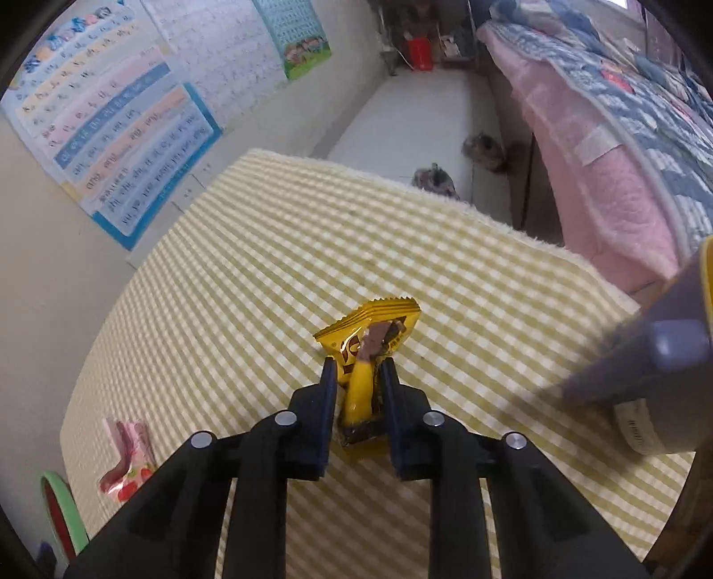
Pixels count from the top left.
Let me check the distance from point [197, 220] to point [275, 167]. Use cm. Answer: 10.1
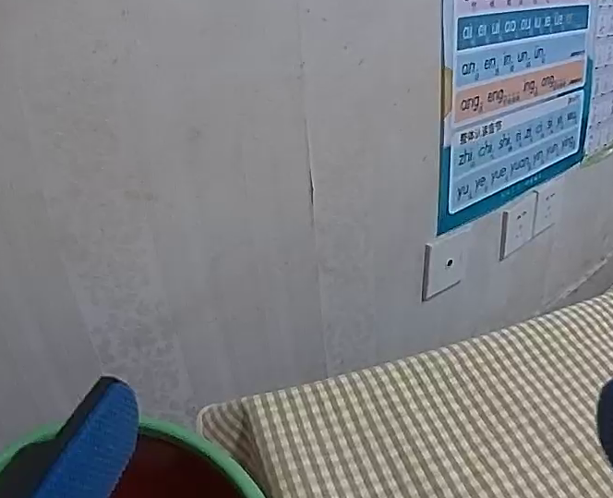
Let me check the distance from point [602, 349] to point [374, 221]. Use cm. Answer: 30.8
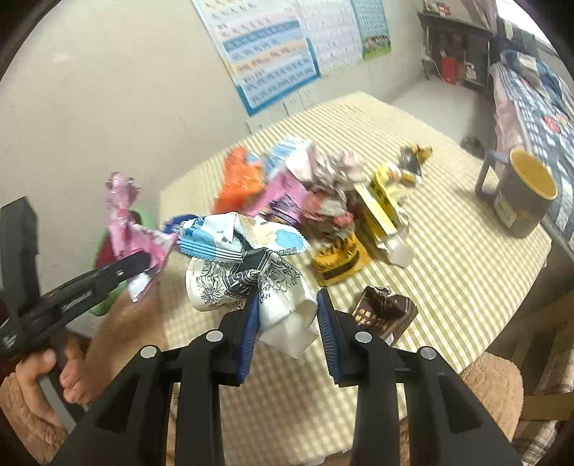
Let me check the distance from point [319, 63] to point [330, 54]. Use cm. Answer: 9.4
